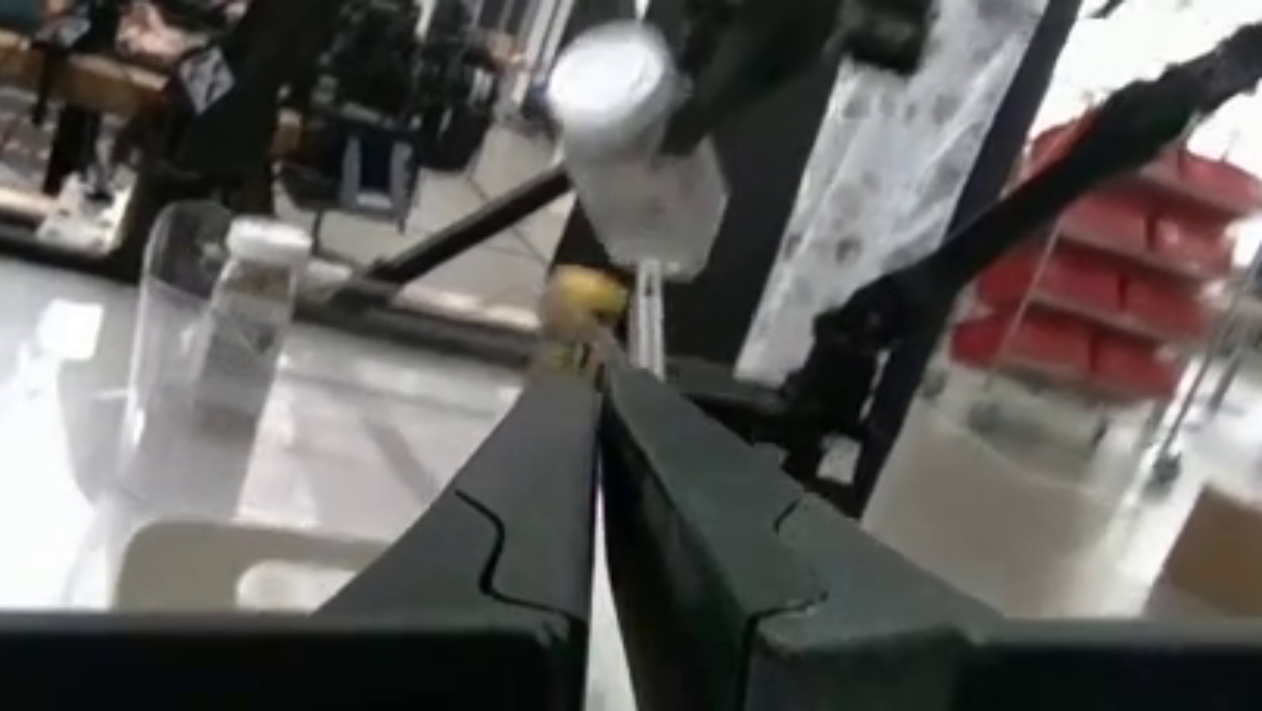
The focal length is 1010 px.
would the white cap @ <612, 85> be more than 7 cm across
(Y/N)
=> N.
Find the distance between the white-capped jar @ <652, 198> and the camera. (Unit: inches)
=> 15.4
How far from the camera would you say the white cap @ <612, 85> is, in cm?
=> 36.9
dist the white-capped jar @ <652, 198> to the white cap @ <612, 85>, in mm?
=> 49
